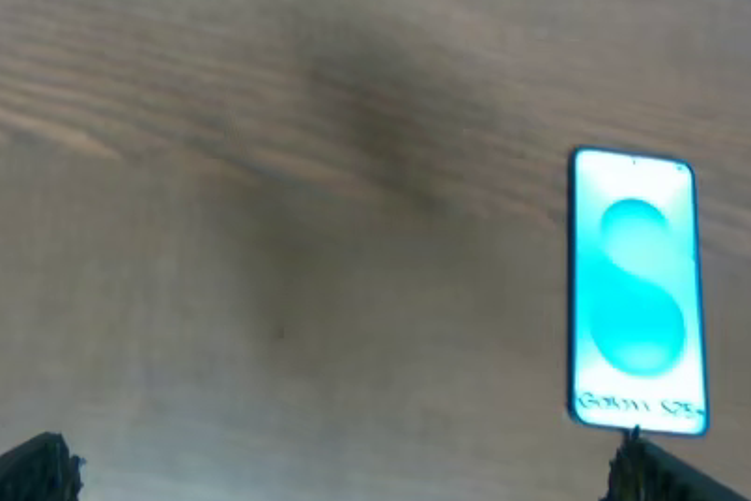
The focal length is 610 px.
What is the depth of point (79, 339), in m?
0.299
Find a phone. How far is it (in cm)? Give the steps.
Pixel: (636, 320)
Opposite edges: (637, 156), (637, 425)
Size in the image = 425 − 156 = 269 px
True size ≈ 15.3 cm
Depth = focal length × true size / size in the image = 610 × 15.3 / 269 = 34.7 cm
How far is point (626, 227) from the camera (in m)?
0.343
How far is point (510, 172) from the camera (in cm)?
35.2
